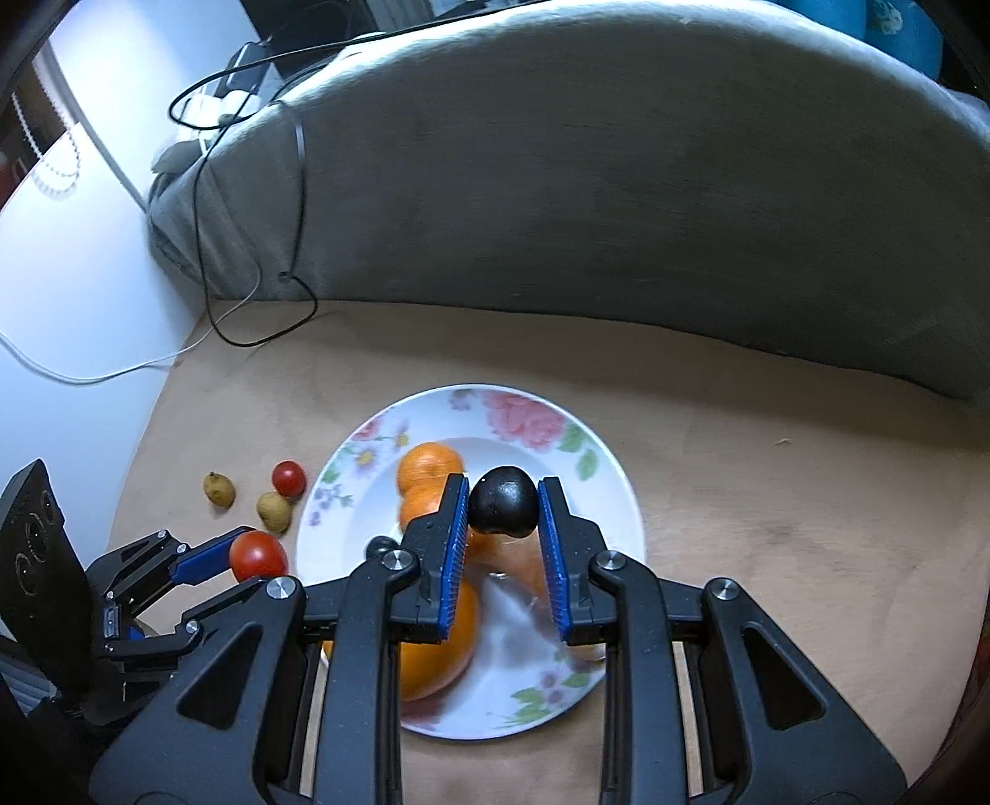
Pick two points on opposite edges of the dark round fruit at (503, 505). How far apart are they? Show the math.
Actual size ≈ 2.3 cm
Endpoints: (500, 535), (508, 465)
Size in the image = √((508 − 500)² + (535 − 465)²) = 70 px
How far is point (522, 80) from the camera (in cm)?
11.5
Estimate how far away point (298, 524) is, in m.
0.222
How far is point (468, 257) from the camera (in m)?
0.228
